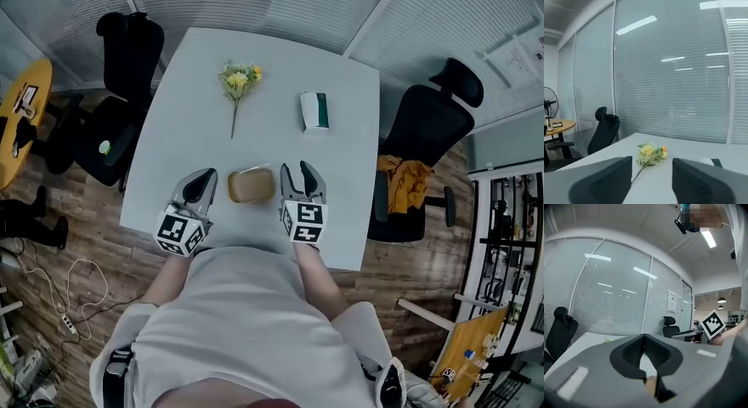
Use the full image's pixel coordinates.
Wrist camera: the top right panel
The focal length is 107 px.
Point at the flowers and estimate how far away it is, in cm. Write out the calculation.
Location: (650, 154)
Edges: (649, 142), (653, 165)
Span in pixels = sqrt((653 - 649)^2 + (165 - 142)^2) = 23 px
True span: about 11.8 cm
Distance from the camera = focal length * true span / span in pixels = 107 * 11.8 / 23 = 54.9 cm
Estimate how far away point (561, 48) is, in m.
1.888
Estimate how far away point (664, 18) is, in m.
0.780
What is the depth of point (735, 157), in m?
0.494
